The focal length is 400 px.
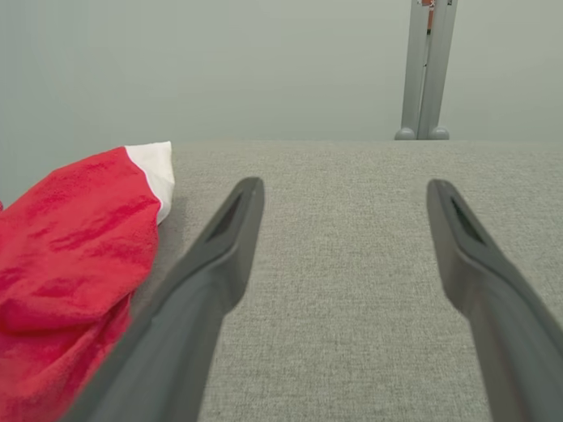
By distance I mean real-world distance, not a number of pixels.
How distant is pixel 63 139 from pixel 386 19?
654mm

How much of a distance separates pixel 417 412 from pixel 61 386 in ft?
0.55

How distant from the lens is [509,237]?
27.0cm

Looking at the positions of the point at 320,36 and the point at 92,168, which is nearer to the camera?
the point at 92,168

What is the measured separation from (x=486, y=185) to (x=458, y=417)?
20.7cm

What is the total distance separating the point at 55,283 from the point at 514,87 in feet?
2.47

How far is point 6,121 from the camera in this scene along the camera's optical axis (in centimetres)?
79.4

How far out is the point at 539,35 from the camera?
23.87 inches

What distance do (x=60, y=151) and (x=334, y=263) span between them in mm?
747

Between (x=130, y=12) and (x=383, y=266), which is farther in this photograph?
(x=130, y=12)

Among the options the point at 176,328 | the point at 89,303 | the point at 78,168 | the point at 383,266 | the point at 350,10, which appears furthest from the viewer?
the point at 350,10

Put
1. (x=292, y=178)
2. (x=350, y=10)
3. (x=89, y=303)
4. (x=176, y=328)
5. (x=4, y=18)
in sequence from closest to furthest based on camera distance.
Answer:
(x=176, y=328) → (x=89, y=303) → (x=292, y=178) → (x=350, y=10) → (x=4, y=18)

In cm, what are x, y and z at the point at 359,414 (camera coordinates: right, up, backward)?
(3.8, -9.7, -19.4)

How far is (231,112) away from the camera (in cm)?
74.7

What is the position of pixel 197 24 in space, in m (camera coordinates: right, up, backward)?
(-0.142, 0.315, -0.657)

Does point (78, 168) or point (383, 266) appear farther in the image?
point (78, 168)

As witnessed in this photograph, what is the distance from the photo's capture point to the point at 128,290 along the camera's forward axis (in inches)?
9.44

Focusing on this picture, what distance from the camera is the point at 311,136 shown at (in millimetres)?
762

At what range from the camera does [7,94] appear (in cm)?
76.1

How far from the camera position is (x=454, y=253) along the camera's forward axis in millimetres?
80

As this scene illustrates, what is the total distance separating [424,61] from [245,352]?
2.021 ft

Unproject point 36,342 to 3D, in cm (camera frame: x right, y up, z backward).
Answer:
(-12.1, -6.5, -21.6)

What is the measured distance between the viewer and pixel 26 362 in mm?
205
